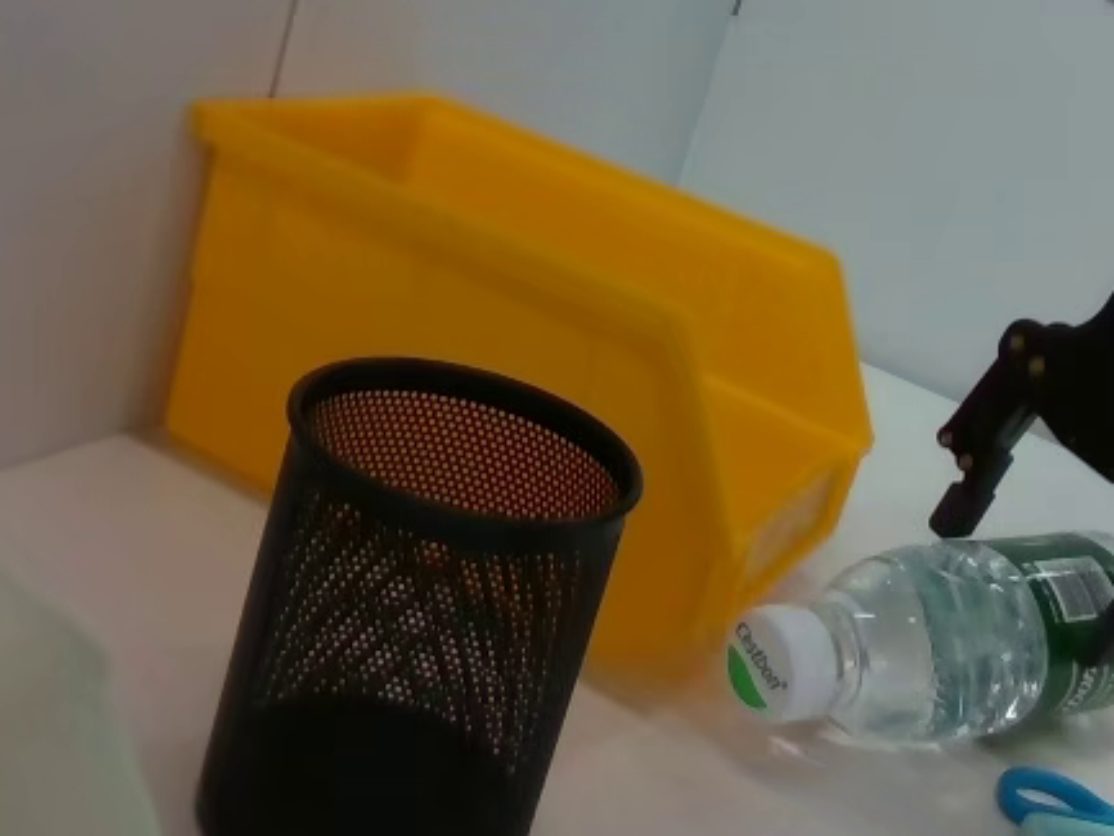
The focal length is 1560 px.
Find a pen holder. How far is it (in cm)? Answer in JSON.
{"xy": [420, 636], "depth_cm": 33.4}
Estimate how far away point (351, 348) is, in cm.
49.7
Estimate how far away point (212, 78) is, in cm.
51.3
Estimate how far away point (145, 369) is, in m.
0.54
